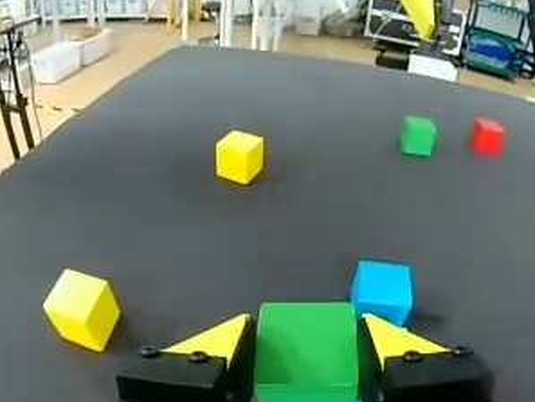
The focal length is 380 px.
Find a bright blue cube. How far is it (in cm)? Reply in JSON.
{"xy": [382, 285], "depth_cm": 20.3}
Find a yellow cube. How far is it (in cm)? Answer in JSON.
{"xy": [81, 307], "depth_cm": 15.9}
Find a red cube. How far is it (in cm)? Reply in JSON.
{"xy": [485, 130], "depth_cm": 40.4}
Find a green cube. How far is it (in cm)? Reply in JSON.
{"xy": [305, 339], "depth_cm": 10.1}
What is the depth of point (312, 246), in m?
0.27
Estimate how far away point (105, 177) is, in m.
0.30
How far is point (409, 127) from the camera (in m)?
0.38
